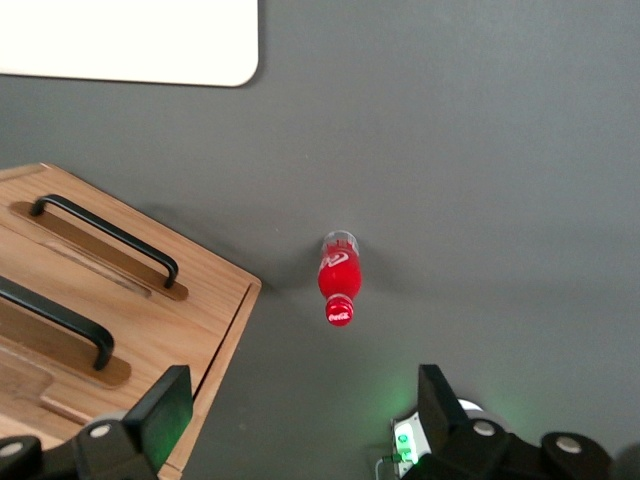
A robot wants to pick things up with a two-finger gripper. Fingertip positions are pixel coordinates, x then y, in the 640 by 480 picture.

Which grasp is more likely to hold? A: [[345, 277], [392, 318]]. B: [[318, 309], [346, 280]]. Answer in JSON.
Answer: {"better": "B", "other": "slips"}

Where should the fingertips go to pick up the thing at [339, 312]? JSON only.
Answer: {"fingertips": [[316, 301], [361, 299]]}

